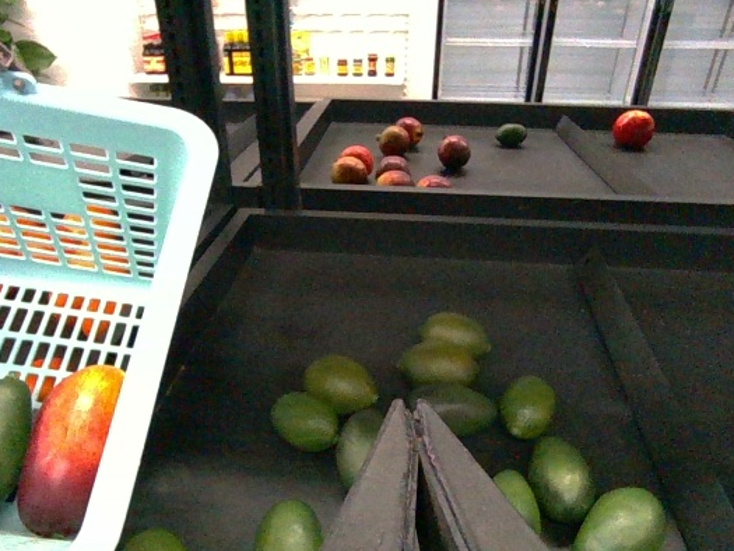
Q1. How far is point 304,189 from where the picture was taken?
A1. About 1048 mm.

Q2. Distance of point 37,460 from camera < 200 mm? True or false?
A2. False.

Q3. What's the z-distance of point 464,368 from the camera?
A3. About 653 mm.

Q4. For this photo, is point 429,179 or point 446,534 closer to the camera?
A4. Point 446,534.

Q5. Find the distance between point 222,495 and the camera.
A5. About 527 mm.

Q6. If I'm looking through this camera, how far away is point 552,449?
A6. About 542 mm.

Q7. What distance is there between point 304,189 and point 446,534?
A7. About 1004 mm.

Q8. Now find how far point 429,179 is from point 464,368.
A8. About 559 mm.

